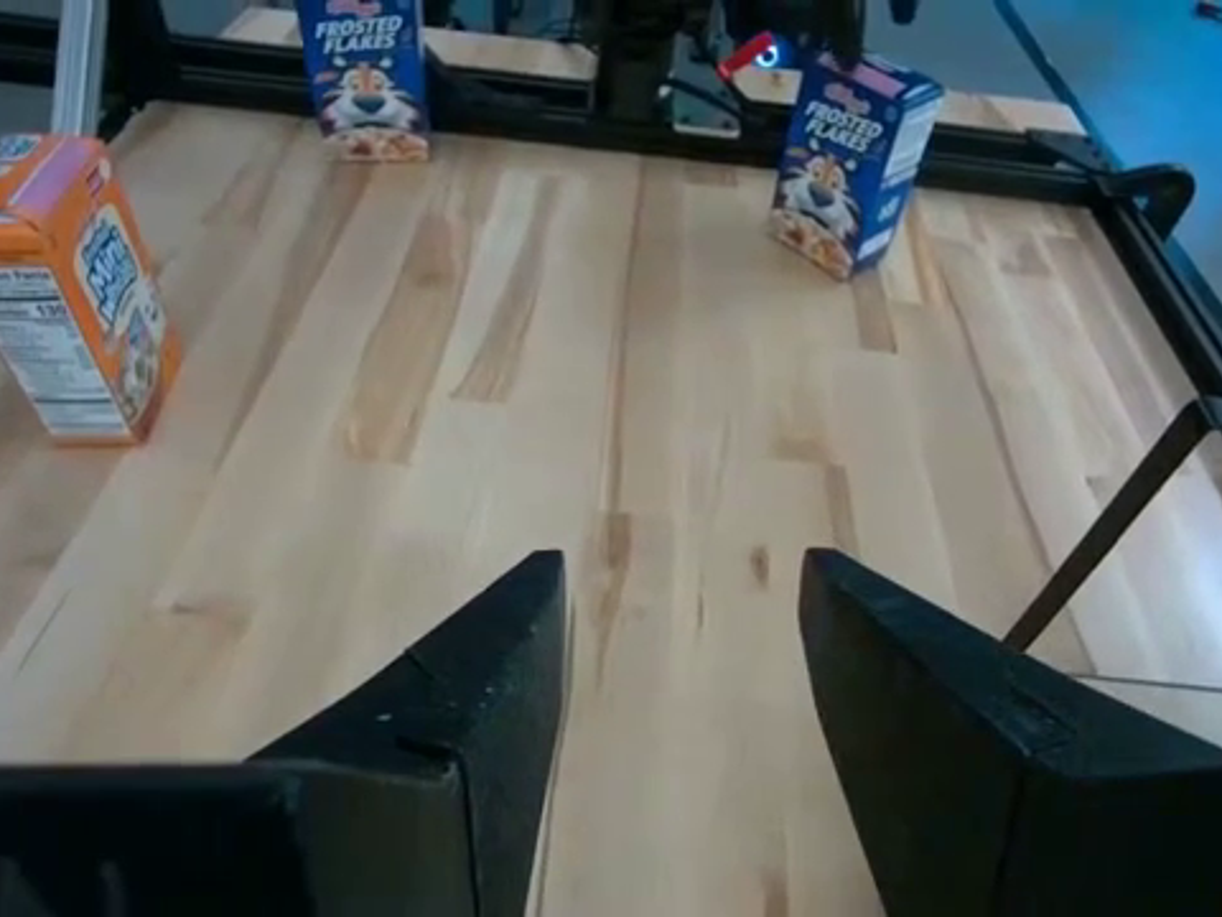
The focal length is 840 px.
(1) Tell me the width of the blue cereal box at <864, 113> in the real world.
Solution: 8 centimetres
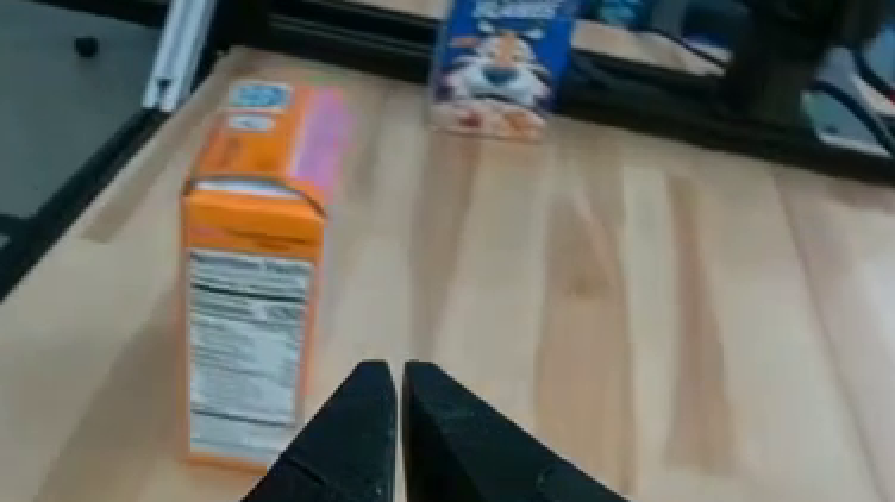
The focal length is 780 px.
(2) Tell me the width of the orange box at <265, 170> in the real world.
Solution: 4 centimetres
